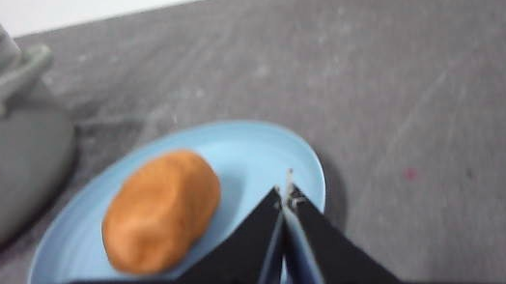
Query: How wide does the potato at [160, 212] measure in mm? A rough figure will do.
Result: Approx. 59 millimeters.
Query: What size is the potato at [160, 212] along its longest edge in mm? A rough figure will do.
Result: Approx. 84 millimeters.
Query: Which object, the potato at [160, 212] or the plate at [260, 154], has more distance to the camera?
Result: The plate.
